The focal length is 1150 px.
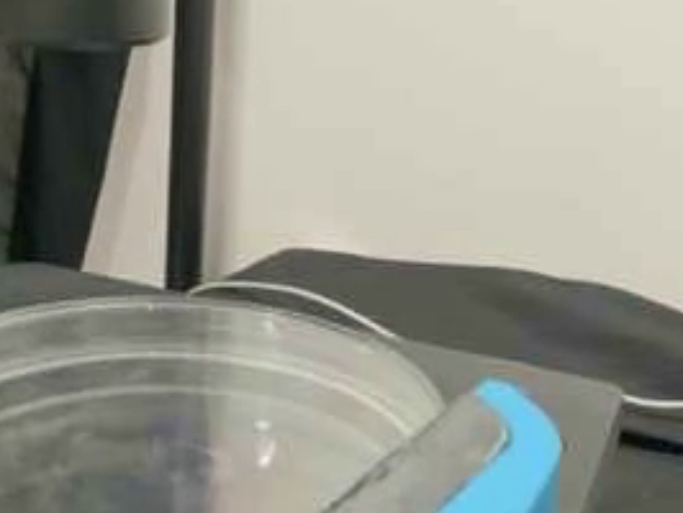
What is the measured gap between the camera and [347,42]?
2.711 ft

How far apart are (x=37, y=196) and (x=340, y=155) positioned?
0.778 feet

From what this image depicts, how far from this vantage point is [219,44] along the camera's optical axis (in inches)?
33.98

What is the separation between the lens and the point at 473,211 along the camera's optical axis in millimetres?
831

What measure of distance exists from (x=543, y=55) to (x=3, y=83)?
389mm

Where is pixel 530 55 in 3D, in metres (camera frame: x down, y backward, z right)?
(-0.136, -0.778, 0.127)

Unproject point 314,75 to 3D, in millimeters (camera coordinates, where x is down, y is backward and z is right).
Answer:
(-129, -844, -19)

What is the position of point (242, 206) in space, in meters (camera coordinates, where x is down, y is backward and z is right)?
(-0.038, -0.899, -0.074)

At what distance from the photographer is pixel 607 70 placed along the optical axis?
76.1 cm

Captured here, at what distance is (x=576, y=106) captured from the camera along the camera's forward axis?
77.6 cm

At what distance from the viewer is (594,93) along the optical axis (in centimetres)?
76.9

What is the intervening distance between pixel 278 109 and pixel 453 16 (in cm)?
15.1

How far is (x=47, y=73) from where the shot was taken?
0.87m

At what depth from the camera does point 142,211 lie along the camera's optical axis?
92.7 centimetres

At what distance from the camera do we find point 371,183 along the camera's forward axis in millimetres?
855

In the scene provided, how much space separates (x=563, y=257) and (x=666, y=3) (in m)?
0.19
